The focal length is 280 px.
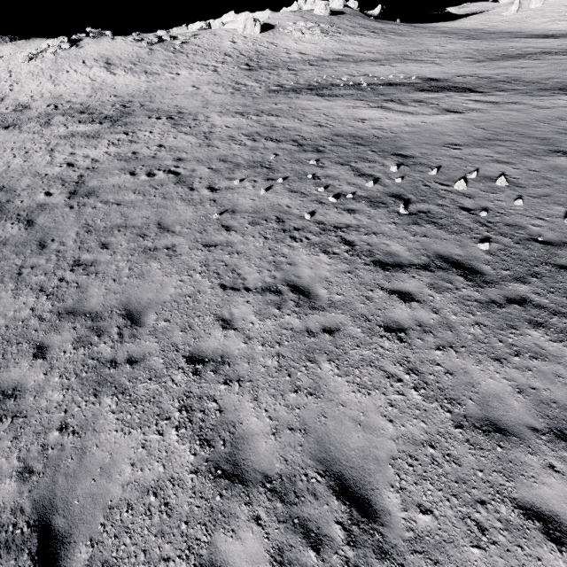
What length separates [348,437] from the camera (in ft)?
14.6

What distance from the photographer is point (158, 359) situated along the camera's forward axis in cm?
584

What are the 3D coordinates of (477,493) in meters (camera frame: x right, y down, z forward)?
(2.59, 2.81, 3.79)

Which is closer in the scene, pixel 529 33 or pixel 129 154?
pixel 129 154

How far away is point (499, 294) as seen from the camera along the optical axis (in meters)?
6.34

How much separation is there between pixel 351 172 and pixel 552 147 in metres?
8.87

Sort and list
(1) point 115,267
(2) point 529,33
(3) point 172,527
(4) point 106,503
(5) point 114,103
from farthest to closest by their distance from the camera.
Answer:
1. (2) point 529,33
2. (5) point 114,103
3. (1) point 115,267
4. (4) point 106,503
5. (3) point 172,527

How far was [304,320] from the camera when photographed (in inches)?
247

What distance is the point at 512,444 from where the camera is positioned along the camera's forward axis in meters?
4.18

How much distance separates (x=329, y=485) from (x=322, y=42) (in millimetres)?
58156

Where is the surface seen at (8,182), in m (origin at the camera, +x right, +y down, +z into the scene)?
(-14.10, -5.15, 14.53)

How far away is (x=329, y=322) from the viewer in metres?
6.17

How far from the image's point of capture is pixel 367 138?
1508 cm

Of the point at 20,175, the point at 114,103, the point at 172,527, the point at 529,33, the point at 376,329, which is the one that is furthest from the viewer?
the point at 529,33

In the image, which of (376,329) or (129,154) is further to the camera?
(129,154)

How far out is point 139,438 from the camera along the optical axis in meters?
4.70

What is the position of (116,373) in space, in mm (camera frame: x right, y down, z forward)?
(-3341, 1799, 5672)

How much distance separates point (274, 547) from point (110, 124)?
26.9 metres

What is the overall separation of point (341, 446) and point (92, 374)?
16.3 ft

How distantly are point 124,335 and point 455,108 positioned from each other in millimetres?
22420

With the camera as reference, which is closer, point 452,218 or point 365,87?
point 452,218

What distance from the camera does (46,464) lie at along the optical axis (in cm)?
451

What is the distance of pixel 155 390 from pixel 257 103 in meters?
24.9
